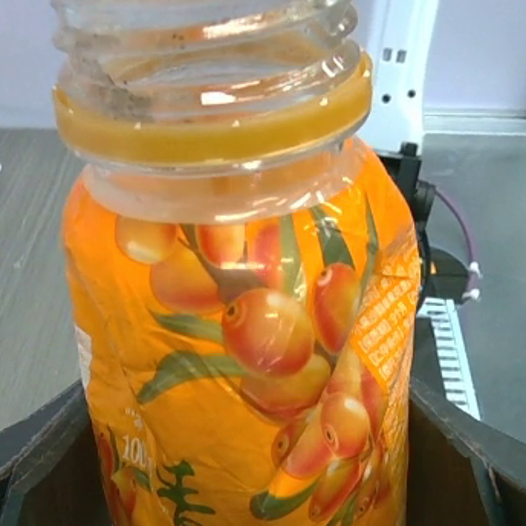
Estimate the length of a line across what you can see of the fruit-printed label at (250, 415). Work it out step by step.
Real span: about 5.4 cm
Edge pixels: (95, 429), (406, 401)
Apparent span = sqrt((406 - 95)^2 + (429 - 401)^2) = 312 px
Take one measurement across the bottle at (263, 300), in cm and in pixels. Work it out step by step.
Real span: about 5.5 cm
Edge pixels: (75, 328), (417, 279)
Apparent span = sqrt((417 - 75)^2 + (328 - 279)^2) = 345 px
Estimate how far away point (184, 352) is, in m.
0.082
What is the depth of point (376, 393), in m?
0.097
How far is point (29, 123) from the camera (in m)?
0.765
